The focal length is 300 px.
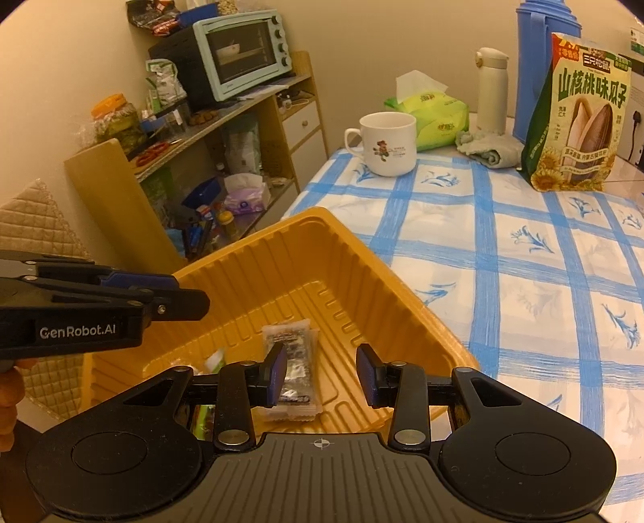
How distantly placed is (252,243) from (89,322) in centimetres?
19.3

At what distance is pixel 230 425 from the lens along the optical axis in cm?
6.0

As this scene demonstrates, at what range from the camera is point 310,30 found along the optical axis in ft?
2.926

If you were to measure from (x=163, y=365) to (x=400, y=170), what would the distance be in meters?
0.401

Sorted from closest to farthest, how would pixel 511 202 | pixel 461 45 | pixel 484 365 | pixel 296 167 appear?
pixel 484 365
pixel 511 202
pixel 461 45
pixel 296 167

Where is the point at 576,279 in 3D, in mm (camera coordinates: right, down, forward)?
(285, 1, 246)

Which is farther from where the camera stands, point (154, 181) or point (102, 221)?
point (154, 181)

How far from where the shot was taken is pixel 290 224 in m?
0.278

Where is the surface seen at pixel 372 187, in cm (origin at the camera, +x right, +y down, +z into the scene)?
(7.3, -13.2, 41.9)

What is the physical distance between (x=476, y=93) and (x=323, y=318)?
1070mm

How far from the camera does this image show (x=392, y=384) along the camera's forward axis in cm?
9.6

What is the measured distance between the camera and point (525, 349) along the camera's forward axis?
0.705 ft

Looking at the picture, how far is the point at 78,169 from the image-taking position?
0.588 metres

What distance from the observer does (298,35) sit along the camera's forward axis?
0.921 meters

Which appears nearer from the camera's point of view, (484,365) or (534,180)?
(484,365)

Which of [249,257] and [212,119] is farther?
[212,119]

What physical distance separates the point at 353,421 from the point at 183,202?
1.009 metres

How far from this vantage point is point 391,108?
0.468 meters

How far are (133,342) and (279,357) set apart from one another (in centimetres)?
6.2

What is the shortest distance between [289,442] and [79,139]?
962 mm

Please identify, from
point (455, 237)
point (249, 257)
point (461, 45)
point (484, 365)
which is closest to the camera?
point (484, 365)

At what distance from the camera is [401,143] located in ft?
1.256

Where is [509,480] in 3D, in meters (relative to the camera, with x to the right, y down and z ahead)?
(0.035, 0.038, 0.038)
